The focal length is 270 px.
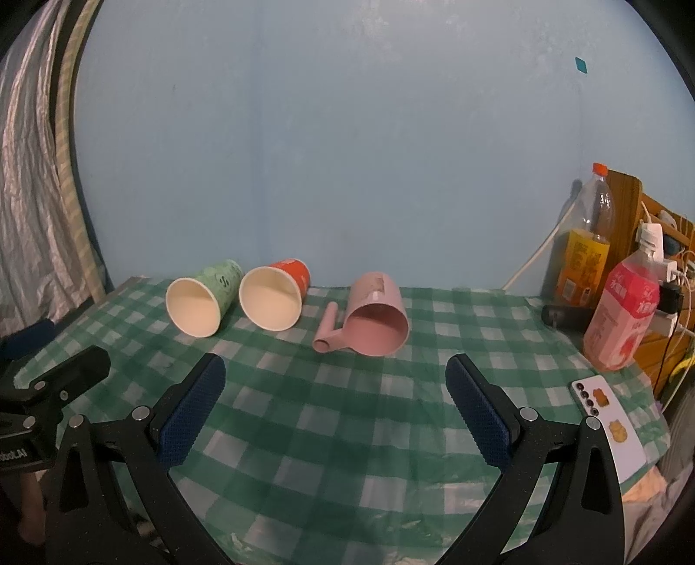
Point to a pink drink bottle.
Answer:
(621, 313)

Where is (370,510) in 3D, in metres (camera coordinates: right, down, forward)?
(0.025, 0.169, 0.145)

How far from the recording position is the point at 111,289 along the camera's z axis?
0.542m

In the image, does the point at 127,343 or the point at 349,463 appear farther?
the point at 127,343

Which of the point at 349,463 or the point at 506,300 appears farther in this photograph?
the point at 506,300

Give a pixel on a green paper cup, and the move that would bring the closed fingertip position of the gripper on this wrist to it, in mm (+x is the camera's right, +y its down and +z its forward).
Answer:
(200, 304), offset (-207, -4, 237)

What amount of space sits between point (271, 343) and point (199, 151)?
0.341 meters

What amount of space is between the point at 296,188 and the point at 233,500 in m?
0.400

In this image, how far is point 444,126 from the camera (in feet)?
1.048

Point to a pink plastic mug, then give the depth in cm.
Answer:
(376, 316), 33.7 cm

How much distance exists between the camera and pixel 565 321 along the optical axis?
306 millimetres

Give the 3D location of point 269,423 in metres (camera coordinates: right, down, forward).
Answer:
(-0.063, 0.131, 0.220)

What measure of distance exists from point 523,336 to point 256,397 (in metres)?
0.358

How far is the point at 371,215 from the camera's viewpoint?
1.305ft

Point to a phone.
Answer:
(608,426)

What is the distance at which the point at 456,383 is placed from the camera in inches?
3.77

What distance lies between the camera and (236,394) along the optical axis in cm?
24.8

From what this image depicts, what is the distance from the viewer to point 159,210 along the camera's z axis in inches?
17.02

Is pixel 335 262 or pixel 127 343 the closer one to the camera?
pixel 127 343

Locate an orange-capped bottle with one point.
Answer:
(584, 243)

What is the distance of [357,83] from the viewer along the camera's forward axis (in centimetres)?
30.7

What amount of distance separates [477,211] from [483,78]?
0.217m

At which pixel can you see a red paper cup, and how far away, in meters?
(273, 296), 0.390 meters
